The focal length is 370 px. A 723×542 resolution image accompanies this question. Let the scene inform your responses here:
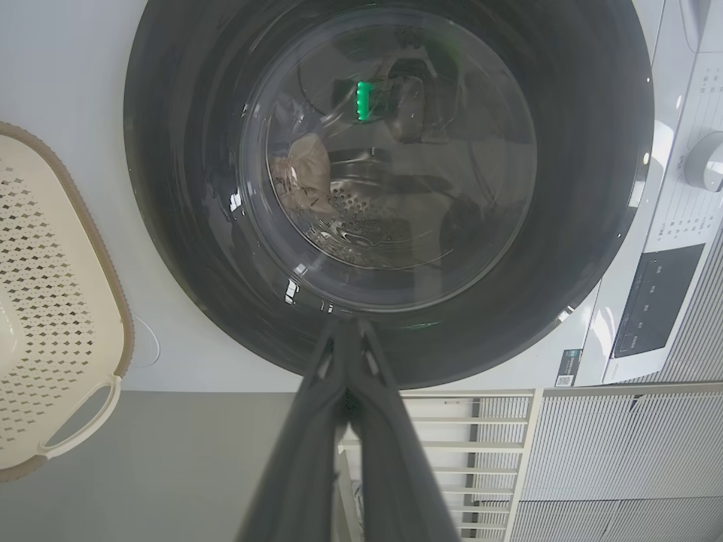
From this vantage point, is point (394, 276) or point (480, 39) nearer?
point (480, 39)

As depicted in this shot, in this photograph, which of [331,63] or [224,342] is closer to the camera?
[331,63]

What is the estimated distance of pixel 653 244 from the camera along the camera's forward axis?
375 millimetres

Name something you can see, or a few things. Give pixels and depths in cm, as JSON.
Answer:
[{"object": "white dial", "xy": [715, 159], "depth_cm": 32.5}]

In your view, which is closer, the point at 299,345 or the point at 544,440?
the point at 299,345

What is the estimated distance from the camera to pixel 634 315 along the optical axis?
0.42 m

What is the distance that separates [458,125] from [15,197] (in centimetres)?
45.5

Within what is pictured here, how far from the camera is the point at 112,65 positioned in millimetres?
323

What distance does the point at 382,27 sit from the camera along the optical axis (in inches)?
12.04

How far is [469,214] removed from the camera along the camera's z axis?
0.37 meters

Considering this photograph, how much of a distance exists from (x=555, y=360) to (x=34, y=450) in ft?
1.81

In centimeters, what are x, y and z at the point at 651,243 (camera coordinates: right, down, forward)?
(29.9, -2.8, 37.4)

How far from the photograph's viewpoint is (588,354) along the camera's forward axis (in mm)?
444

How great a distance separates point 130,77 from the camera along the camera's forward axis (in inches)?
11.71

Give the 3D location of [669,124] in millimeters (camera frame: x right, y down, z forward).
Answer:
(274, -130, 316)

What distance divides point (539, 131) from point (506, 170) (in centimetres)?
4.3

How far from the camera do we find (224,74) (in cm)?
30.3

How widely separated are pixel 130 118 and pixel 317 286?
0.803ft
